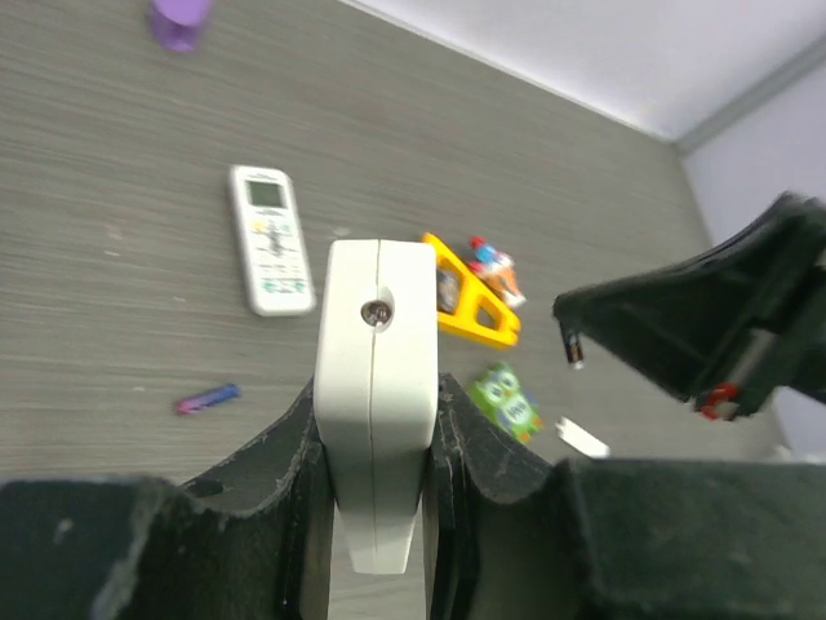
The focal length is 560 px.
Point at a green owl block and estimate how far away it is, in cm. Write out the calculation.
Location: (505, 403)
Opposite edges: (483, 374), (533, 433)
Size in pixels = √((533 − 483)² + (433 − 374)²) = 77 px
Physical size ≈ 7.1 cm
Depth = focal length × physical size ÷ size in pixels = 560 × 7.1 ÷ 77 = 51.6 cm
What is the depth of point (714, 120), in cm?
94.6
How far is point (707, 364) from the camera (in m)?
0.259
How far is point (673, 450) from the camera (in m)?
0.634
